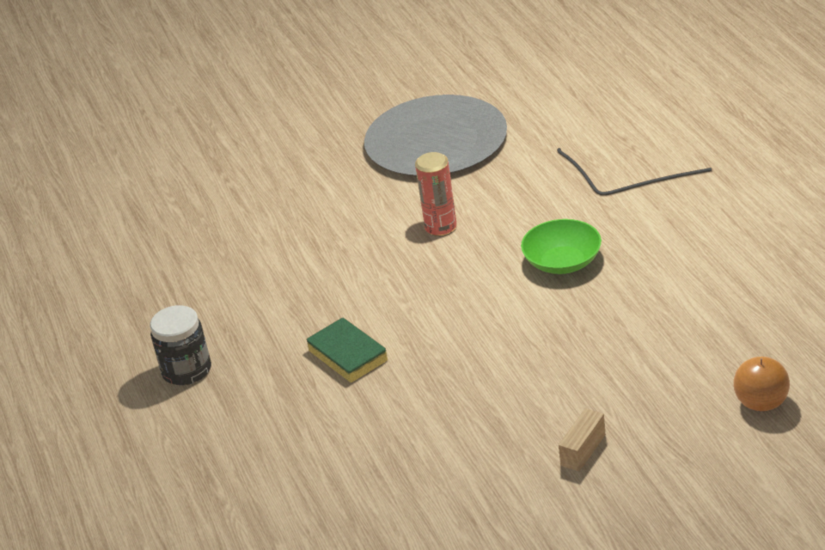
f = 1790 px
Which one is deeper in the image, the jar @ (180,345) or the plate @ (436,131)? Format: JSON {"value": "plate"}
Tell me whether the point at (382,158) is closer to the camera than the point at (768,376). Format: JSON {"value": false}
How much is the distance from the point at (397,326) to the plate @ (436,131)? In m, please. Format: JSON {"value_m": 0.53}
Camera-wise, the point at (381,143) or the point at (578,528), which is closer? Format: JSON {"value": "point at (578,528)"}
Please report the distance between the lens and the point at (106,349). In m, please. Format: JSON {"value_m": 2.79}
